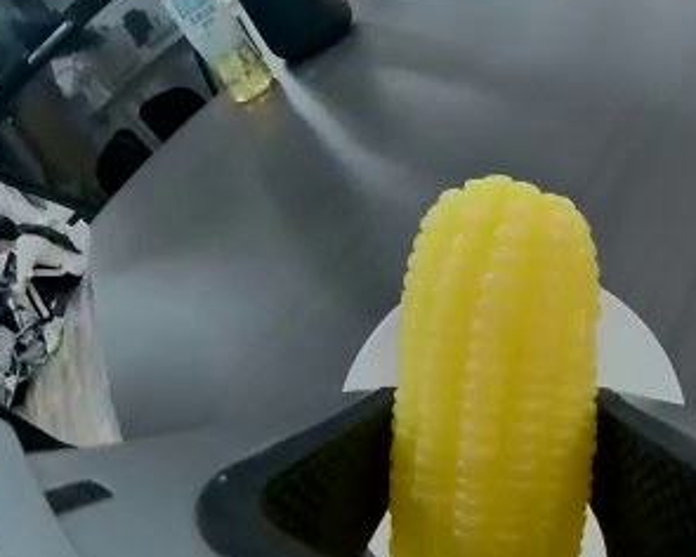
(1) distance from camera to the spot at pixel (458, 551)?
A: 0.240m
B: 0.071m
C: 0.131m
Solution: B
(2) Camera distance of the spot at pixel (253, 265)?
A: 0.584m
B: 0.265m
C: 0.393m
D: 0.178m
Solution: B
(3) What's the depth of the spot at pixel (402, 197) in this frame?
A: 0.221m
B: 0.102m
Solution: A
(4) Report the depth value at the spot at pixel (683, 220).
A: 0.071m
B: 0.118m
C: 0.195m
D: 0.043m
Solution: B
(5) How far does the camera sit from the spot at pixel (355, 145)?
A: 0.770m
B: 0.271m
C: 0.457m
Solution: B
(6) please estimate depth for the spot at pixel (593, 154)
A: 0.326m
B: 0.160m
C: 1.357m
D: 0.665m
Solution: B
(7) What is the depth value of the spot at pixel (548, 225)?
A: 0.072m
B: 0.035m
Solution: A
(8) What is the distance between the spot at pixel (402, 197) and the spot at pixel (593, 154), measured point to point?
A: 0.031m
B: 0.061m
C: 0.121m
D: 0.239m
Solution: C
